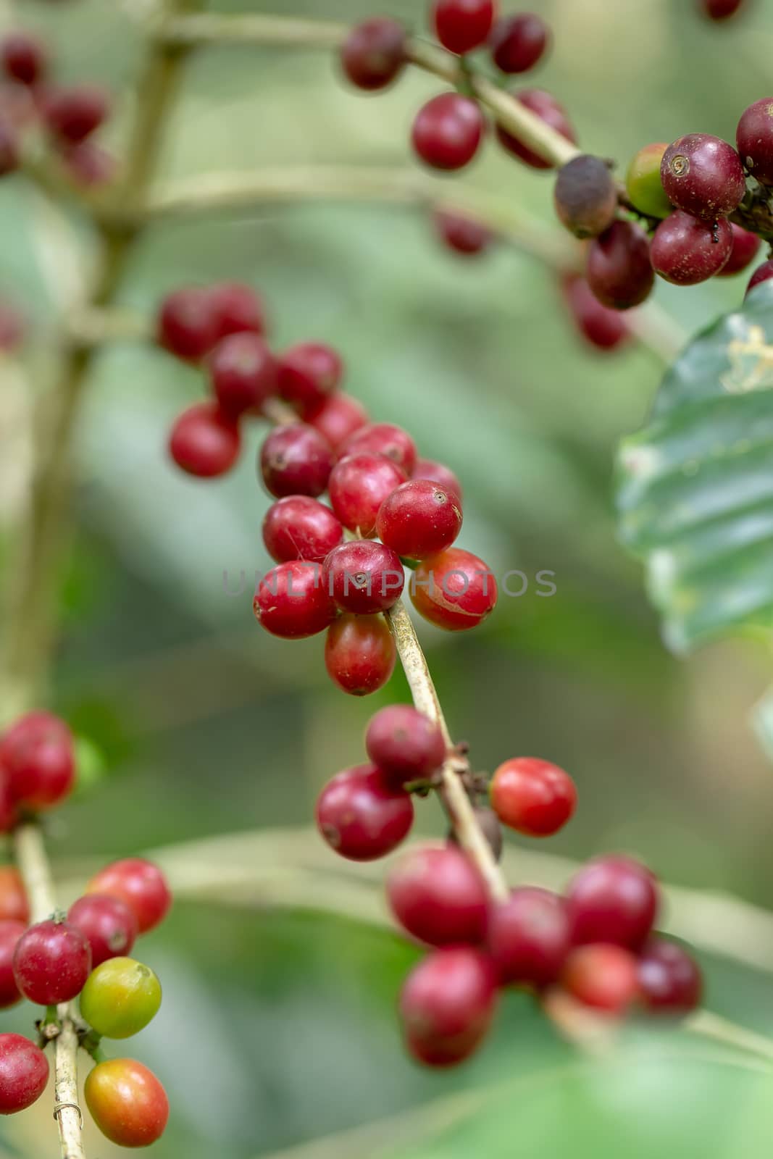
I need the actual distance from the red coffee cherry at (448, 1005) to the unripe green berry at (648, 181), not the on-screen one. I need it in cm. 15.1
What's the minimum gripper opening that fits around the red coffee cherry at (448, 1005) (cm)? 1.2
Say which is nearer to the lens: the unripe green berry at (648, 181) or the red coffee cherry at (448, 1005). red coffee cherry
